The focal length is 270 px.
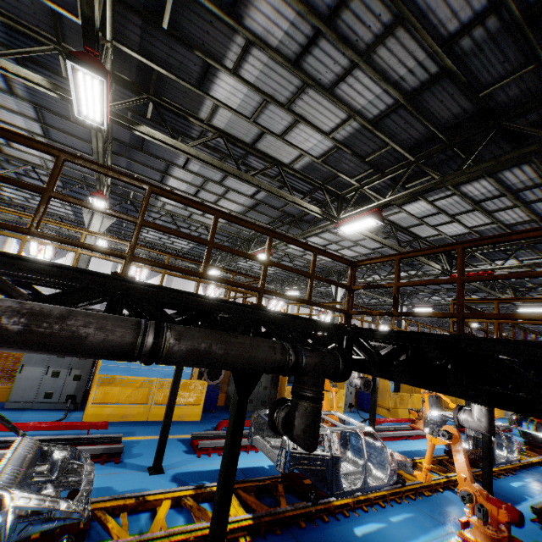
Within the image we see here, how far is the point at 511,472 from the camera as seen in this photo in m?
10.7

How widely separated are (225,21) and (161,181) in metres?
7.31

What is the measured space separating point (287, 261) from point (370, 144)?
13051 mm

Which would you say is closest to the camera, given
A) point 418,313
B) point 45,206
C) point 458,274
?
point 45,206

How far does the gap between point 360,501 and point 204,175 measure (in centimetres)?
1116

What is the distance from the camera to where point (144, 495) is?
18.0 feet

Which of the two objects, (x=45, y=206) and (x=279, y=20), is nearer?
(x=45, y=206)

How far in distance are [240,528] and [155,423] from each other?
19.5 ft

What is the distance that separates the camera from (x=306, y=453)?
586 cm

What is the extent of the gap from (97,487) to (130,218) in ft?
20.3

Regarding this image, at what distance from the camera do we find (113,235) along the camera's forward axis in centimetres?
2088

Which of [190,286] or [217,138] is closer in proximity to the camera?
[217,138]

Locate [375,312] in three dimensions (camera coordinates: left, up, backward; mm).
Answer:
(-1875, -752, -4859)

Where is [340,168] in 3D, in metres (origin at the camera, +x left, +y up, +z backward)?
(-2.18, 3.25, -8.55)

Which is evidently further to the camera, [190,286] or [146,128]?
[190,286]

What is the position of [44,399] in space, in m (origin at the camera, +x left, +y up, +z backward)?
(7.95, -4.51, -9.52)

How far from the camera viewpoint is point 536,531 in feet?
23.0

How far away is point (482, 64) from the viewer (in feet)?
16.3

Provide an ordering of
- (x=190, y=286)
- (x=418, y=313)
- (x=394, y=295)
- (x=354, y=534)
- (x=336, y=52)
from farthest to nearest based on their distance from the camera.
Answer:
(x=190, y=286) > (x=354, y=534) > (x=336, y=52) > (x=394, y=295) > (x=418, y=313)

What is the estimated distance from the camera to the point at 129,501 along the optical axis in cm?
528

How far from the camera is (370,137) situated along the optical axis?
712 cm

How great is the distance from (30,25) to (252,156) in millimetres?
5568

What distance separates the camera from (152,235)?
750 inches
